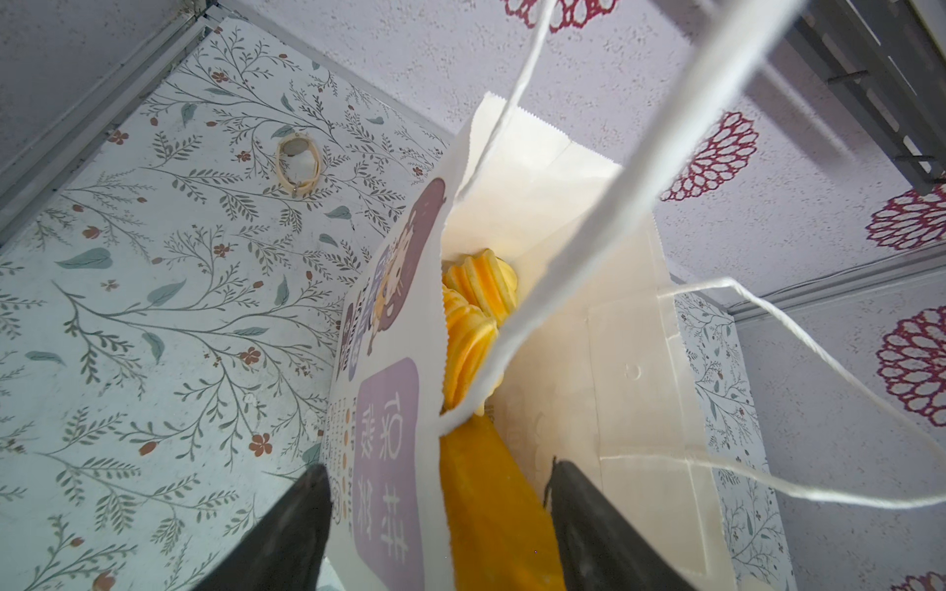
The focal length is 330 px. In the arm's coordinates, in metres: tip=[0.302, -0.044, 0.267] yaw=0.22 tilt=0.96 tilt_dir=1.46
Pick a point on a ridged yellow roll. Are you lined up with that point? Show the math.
Ridged yellow roll: at (484, 279)
Spot straight below the gripper: (403, 477)
Error right in the picture ~ 0.084 m
Error up in the picture ~ 0.123 m
Picture right, in the arm's axes = (cos(yaw), sin(yaw)) = (cos(0.22), sin(0.22)) = (0.976, 0.218)
Picture up, in the arm's axes = (-sin(yaw), cos(yaw)) = (-0.218, 0.976)
Move = error right * picture right + error up * picture up = 0.084 * (0.976, 0.218) + 0.123 * (-0.218, 0.976) = (0.055, 0.138) m
Goal = tip + move = (0.302, -0.044) + (0.055, 0.138) = (0.357, 0.094) m
Length of the move = sqrt(0.055**2 + 0.138**2) = 0.149 m
Lined up (within 0.02 m)? 0.149 >= 0.02, so no
